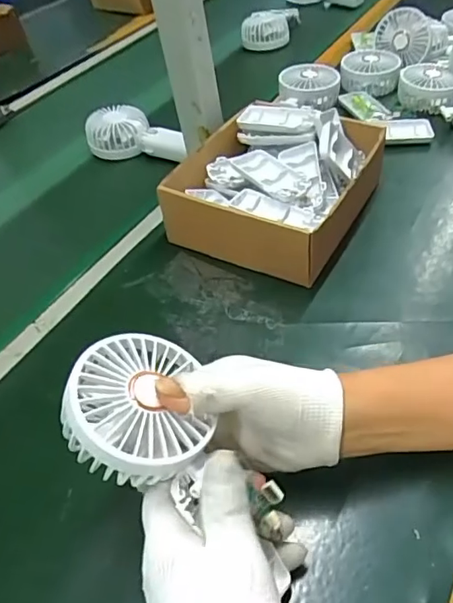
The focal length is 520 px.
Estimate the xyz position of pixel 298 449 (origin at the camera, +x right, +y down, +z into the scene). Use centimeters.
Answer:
(4.7, 9.5, 32.8)

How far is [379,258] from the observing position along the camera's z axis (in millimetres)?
518

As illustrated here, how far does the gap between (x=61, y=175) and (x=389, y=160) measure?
0.467m

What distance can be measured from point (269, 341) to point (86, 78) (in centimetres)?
66.2

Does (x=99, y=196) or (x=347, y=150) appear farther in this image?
(x=99, y=196)

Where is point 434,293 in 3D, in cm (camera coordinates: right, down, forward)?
(20.1, -0.8, 48.3)

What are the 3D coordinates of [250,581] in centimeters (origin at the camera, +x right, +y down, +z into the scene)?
(1.3, 14.1, 25.7)

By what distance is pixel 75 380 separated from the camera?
11.61 inches

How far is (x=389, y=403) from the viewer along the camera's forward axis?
0.325 meters

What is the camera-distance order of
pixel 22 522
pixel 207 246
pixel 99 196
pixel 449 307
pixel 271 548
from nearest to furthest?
pixel 271 548 → pixel 22 522 → pixel 449 307 → pixel 207 246 → pixel 99 196

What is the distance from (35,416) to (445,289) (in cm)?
38.3

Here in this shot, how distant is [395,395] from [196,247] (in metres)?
0.292

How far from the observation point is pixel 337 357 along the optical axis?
0.445 meters

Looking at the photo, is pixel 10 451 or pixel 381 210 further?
pixel 381 210

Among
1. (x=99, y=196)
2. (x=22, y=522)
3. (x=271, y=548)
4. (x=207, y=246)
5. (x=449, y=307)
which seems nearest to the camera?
(x=271, y=548)

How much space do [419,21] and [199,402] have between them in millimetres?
776

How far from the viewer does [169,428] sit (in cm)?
30.1

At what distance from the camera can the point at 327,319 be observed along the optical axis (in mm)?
473

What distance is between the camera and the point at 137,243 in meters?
0.567

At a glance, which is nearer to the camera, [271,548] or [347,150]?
[271,548]

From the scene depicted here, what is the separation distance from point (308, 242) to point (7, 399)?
288mm

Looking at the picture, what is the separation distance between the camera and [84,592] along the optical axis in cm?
34.6

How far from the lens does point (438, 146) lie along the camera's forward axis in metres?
0.665
